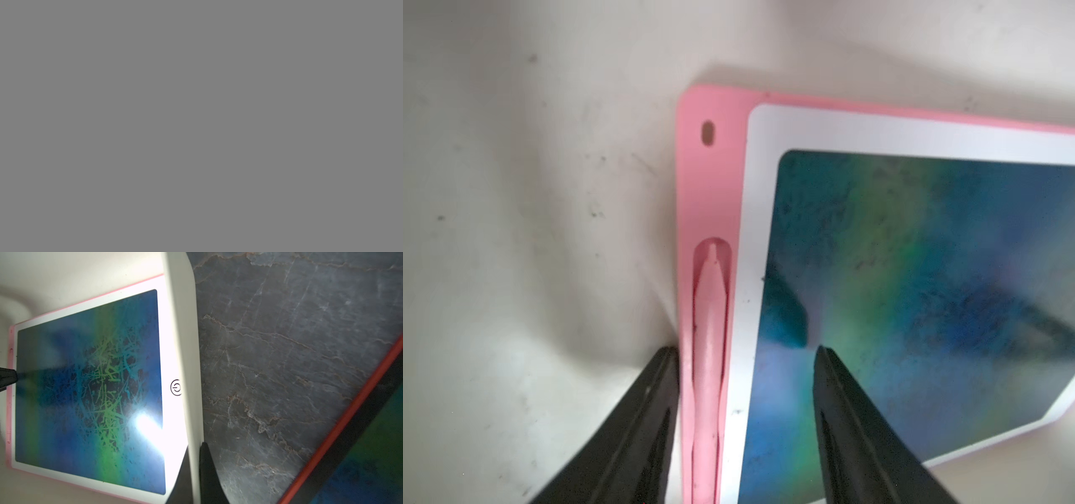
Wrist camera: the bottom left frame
1. What does the arm have to do, in the gripper's frame, to bring its fingertips to the power symbol at (x=175, y=387)?
A: left 21 mm, up 22 mm, forward 46 mm
B: right 21 mm, up 22 mm, forward 46 mm
C: left 21 mm, down 22 mm, forward 46 mm
D: right 21 mm, down 22 mm, forward 46 mm
A
